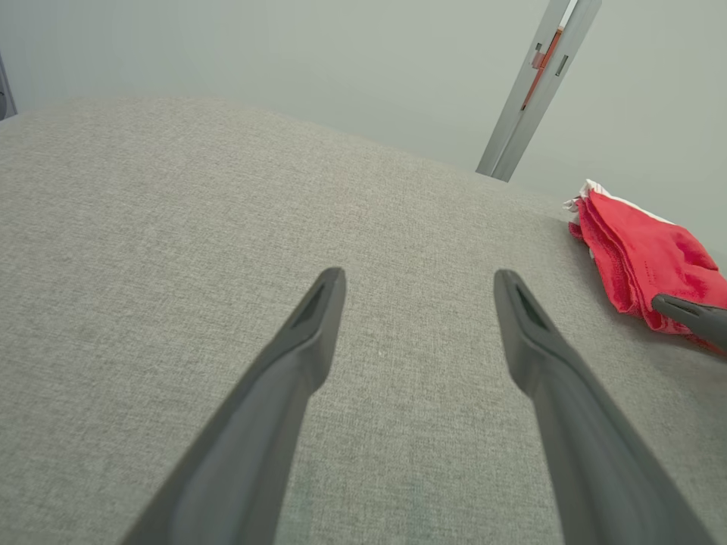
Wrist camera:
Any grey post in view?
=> Yes.
